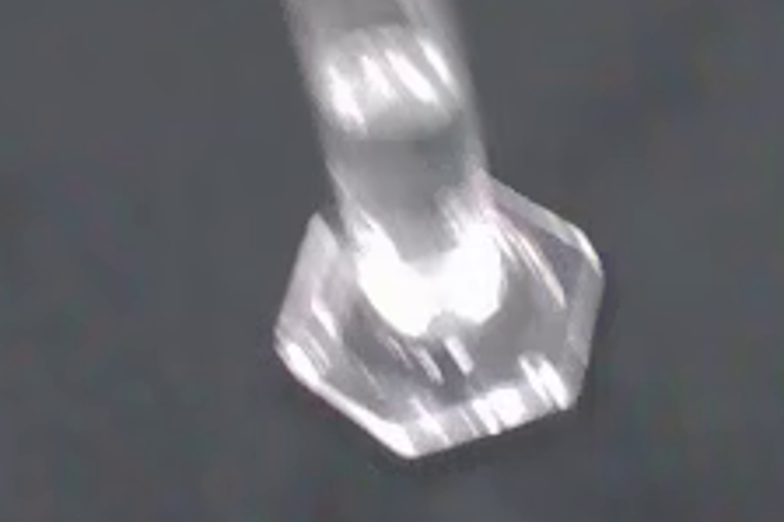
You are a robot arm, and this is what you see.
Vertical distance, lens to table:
0.329 metres
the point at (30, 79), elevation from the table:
0.000 metres
